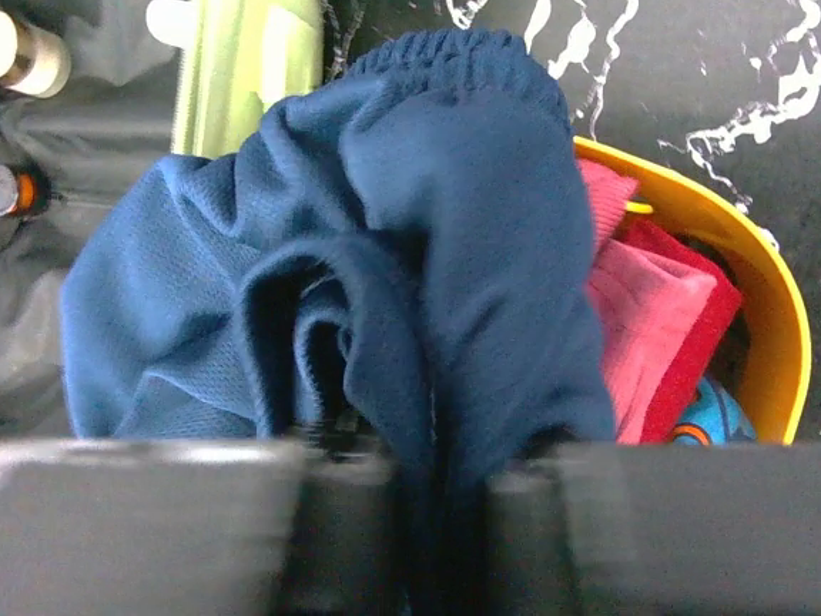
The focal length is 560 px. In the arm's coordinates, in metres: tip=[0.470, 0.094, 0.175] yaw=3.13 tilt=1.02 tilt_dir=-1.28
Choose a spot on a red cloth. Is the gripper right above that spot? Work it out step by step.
Red cloth: at (687, 370)
Spot straight below the gripper: (443, 352)
Offset right in the picture ≈ 0.057 m
Offset up in the picture ≈ -0.007 m
Picture right, in the arm's axes = (cos(yaw), sin(yaw)) = (cos(3.13), sin(3.13)) = (-1.000, 0.012)
Picture up, in the arm's axes = (-sin(yaw), cos(yaw)) = (-0.012, -1.000)
Move = offset right * picture right + offset up * picture up = 0.057 * (-1.000, 0.012) + (-0.007) * (-0.012, -1.000) = (-0.057, 0.008) m
Goal = tip + move = (0.470, 0.094) + (-0.057, 0.008) = (0.413, 0.102) m
Distance to move = sqrt((-0.057)^2 + 0.008^2) = 0.058 m
Lined up (within 0.02 m)? 0.058 >= 0.02, so no
